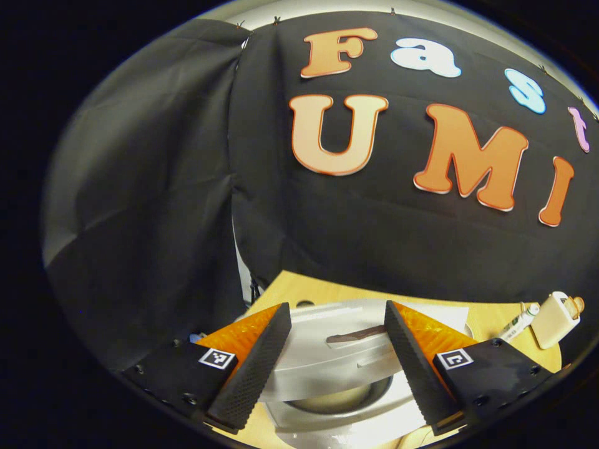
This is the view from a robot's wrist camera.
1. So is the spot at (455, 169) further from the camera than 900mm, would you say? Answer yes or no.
no
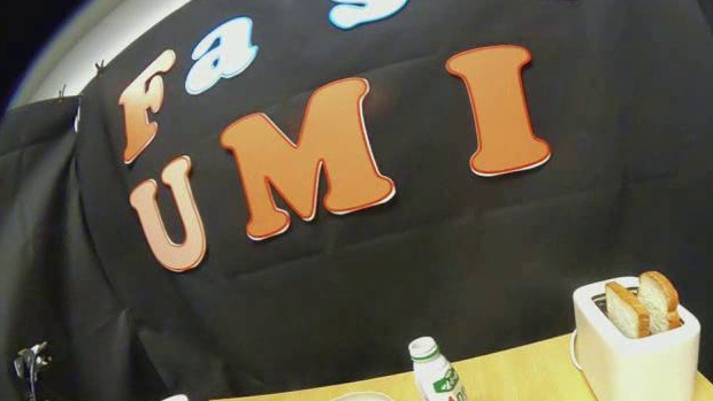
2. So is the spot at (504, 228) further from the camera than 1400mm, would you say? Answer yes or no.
no
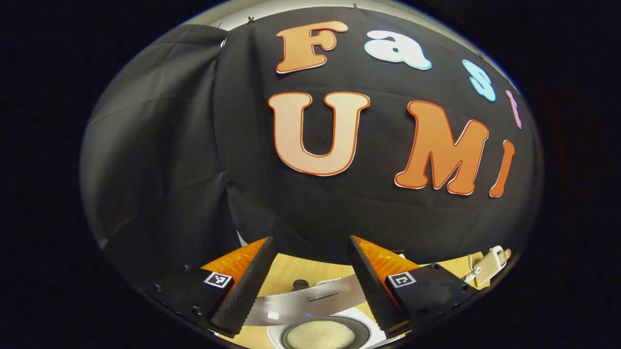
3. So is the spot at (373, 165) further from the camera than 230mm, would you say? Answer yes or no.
yes
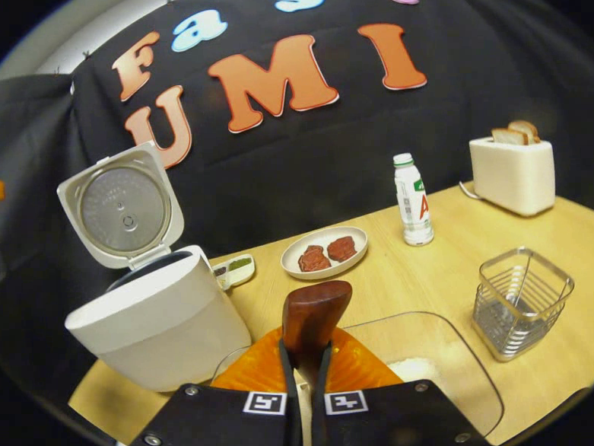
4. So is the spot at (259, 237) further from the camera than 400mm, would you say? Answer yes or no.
yes
